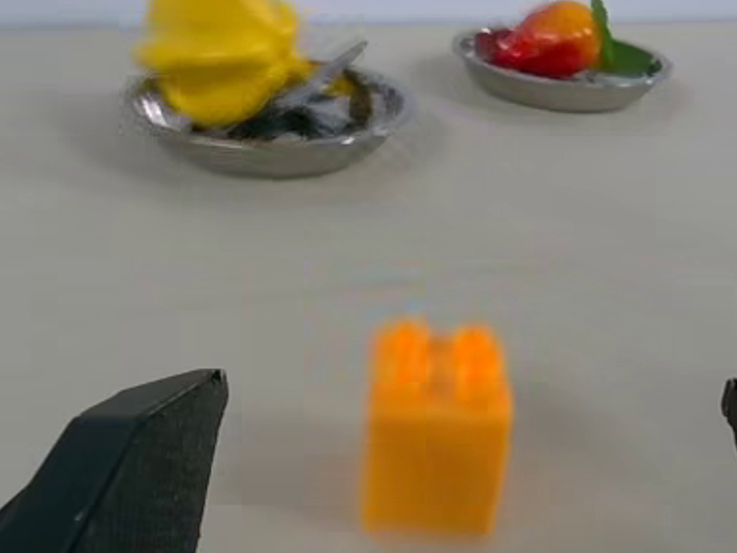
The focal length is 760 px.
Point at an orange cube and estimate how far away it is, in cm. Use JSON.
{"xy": [436, 431], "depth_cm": 18.0}
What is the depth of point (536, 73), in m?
0.51
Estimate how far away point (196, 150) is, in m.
0.38
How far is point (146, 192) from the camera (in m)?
0.36
